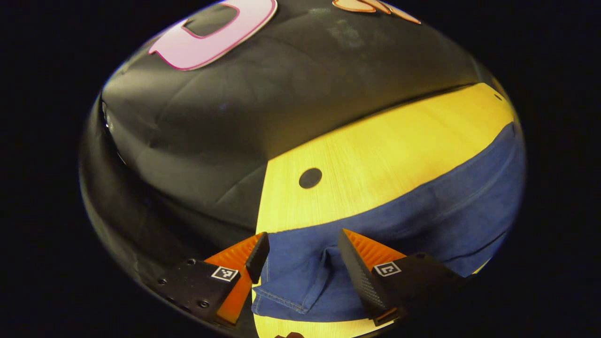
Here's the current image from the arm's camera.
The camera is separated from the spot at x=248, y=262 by 74 millimeters.
